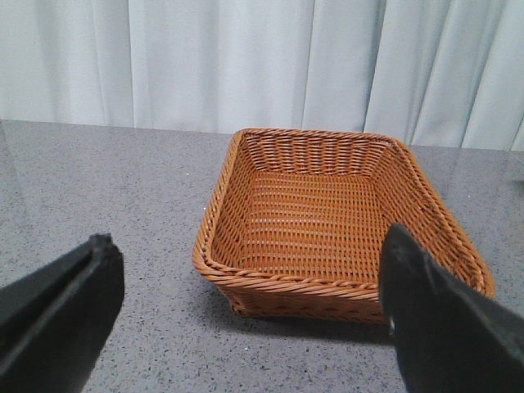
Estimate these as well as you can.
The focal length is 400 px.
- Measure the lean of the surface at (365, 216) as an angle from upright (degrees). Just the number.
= 89
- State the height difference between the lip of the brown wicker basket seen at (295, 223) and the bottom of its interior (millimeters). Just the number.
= 57
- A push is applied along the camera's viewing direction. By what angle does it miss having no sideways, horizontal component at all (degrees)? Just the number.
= 61
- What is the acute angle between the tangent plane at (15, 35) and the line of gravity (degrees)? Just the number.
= 1
